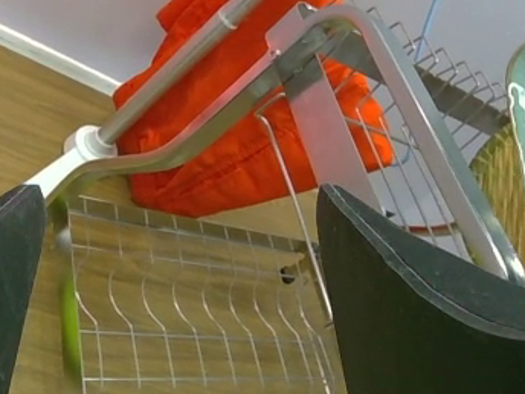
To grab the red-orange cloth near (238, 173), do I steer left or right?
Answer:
right
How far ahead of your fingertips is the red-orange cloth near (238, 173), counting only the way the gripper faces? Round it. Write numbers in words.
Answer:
twenty-six centimetres
